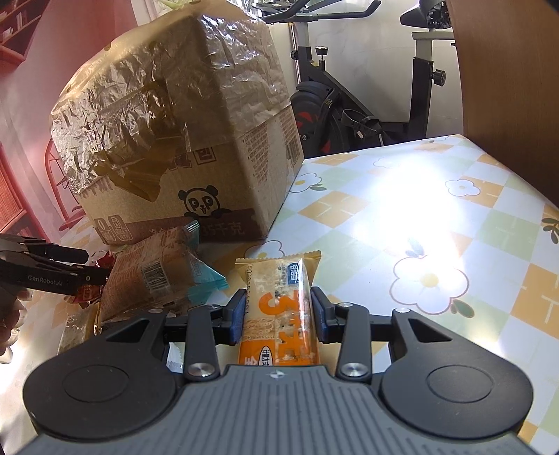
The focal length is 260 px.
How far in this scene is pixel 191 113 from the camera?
0.611ft

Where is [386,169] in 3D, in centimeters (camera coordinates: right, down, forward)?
(13.8, -7.7, 30.6)

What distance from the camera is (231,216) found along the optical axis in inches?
9.44

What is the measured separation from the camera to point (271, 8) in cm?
85.1

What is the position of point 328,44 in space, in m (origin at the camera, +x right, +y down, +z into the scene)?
(0.271, -0.981, 1.111)

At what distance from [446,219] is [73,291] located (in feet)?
1.127

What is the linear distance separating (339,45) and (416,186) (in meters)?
1.224

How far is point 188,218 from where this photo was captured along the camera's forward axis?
258 mm

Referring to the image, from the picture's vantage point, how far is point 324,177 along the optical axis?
331 mm

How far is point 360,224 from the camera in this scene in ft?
0.747

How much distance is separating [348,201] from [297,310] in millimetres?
180

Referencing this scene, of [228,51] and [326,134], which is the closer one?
[228,51]

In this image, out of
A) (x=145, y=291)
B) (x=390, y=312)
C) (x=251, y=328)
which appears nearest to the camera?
(x=251, y=328)

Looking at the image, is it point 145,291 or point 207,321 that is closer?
point 207,321

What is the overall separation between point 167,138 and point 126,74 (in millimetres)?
77

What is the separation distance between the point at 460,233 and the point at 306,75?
111.1 cm

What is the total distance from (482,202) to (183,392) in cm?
27.2

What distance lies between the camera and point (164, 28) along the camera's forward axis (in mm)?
144

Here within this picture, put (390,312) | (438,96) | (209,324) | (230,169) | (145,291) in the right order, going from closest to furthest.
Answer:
(209,324)
(390,312)
(145,291)
(230,169)
(438,96)

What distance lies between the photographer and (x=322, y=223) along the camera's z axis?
0.246 metres

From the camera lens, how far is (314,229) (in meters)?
0.242

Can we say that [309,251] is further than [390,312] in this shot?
Yes

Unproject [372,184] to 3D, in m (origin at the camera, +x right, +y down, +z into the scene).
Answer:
(0.109, -0.052, 0.282)
